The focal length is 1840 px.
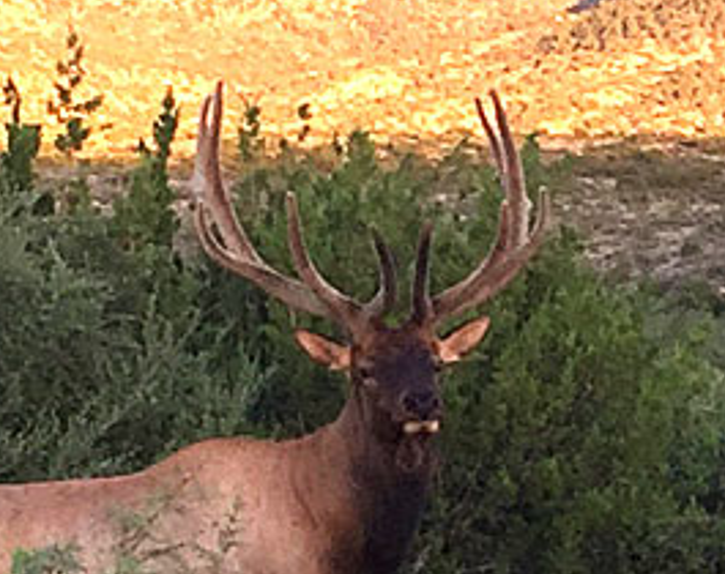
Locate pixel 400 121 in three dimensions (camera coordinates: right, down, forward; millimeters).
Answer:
(1169, -5014, 55981)

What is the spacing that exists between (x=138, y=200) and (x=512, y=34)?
67.0m

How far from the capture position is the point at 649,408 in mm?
6919

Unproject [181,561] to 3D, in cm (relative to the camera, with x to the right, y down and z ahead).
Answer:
(-50, 76, 518)

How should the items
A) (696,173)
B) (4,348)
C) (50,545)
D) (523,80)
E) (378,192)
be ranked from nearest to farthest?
(50,545), (4,348), (378,192), (696,173), (523,80)

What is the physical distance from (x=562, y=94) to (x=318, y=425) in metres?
52.3

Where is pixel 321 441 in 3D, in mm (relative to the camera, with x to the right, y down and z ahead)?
(-125, 475, 5686)

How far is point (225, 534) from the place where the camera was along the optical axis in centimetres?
515

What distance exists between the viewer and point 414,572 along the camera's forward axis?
6615 mm

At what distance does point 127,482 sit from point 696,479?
274cm

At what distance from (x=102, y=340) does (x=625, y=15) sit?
65588 millimetres

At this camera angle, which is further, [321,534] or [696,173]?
[696,173]

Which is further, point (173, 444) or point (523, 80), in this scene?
point (523, 80)

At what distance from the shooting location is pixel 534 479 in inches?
264

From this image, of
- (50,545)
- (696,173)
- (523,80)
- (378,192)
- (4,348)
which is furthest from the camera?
(523,80)

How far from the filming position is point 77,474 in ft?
20.8

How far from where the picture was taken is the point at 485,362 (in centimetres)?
702

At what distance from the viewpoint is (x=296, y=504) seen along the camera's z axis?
5.57 m

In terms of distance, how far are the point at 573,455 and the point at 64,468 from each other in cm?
186

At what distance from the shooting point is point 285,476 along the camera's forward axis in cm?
561

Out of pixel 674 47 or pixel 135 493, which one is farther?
pixel 674 47

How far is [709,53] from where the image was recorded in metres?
63.5

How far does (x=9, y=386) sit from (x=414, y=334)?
5.38ft
